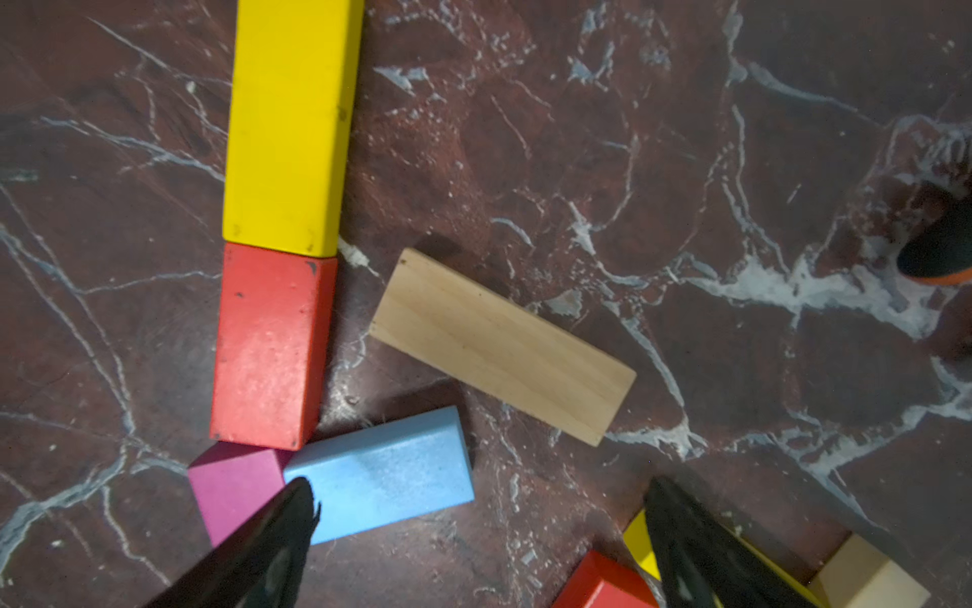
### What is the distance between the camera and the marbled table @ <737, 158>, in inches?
Around 4.9 in.

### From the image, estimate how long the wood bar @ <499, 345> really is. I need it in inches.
Looks like 3.5 in.

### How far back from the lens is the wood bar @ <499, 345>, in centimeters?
Close to 11.5 cm.

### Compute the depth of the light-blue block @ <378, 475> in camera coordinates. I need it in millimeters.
About 118 mm.

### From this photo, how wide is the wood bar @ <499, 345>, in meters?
I'd estimate 0.030 m.

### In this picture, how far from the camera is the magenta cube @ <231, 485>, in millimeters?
Looks like 114 mm.

